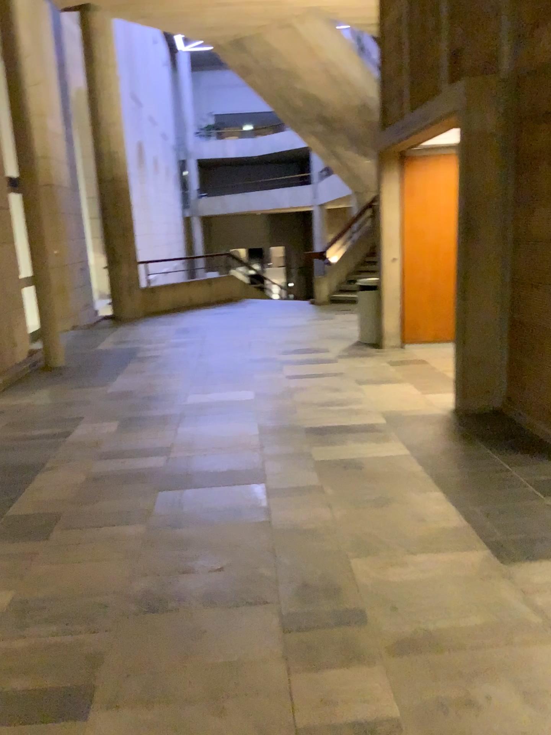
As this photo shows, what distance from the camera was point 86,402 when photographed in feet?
16.3

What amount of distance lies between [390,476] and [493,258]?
5.97 ft

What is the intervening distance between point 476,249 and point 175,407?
2.51 meters

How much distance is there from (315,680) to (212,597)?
1.91ft

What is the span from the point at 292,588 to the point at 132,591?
24.7 inches

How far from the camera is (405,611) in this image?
218 cm

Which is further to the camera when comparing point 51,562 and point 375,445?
point 375,445

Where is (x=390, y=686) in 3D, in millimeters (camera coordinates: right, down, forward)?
(347, 978, 1828)

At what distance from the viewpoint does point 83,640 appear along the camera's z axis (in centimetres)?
211

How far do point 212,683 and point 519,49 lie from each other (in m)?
3.82

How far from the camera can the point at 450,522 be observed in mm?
2783

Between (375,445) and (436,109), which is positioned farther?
(436,109)

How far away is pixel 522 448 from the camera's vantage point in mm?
3652

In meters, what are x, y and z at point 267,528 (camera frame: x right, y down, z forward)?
(-0.03, 0.78, 2.83)

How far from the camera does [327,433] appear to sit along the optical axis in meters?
4.06

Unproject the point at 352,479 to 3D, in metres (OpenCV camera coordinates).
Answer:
(0.43, 0.65, 3.31)

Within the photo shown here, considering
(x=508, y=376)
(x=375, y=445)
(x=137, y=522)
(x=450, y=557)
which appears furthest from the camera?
(x=508, y=376)

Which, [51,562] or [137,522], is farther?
[137,522]

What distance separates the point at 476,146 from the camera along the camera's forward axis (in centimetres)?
412

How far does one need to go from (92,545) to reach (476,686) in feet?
5.61

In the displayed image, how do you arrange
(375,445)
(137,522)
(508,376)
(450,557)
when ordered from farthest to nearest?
1. (508,376)
2. (375,445)
3. (137,522)
4. (450,557)

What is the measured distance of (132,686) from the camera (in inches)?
74.1

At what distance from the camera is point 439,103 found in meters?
4.24
